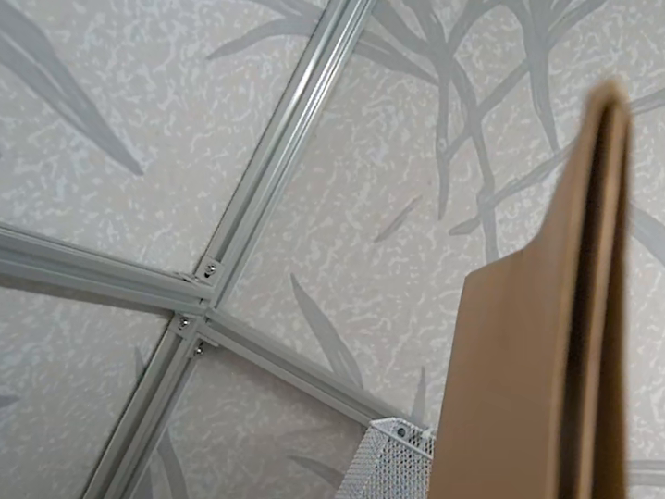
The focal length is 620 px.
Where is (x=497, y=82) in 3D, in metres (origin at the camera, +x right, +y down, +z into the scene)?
(0.199, -0.187, 0.760)

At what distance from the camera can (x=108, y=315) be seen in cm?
73.6

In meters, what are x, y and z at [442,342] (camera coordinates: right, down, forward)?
(0.127, 0.101, 0.724)

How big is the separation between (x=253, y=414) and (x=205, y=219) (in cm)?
21.5

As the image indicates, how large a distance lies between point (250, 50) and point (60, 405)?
391 millimetres

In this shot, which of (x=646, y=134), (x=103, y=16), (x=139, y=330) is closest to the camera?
(x=103, y=16)

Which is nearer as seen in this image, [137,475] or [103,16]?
[103,16]

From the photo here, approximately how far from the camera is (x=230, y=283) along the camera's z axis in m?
0.83

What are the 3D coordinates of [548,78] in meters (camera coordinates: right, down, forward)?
(0.257, -0.193, 0.737)

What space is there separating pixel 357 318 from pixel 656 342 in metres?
0.35

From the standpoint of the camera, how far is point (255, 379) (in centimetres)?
79.4

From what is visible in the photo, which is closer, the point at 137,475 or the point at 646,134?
the point at 646,134

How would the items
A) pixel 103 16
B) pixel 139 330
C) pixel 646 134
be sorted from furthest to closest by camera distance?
pixel 139 330
pixel 646 134
pixel 103 16

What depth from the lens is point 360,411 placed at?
2.373 ft

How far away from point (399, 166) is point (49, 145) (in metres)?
0.34

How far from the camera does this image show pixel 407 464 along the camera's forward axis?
2.099ft

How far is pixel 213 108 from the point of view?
0.74 metres

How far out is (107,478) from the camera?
811 millimetres

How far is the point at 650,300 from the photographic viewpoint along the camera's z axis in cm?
64.2

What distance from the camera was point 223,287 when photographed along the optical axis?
820mm

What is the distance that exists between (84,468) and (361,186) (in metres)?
0.43

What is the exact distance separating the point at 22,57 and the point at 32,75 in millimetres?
13
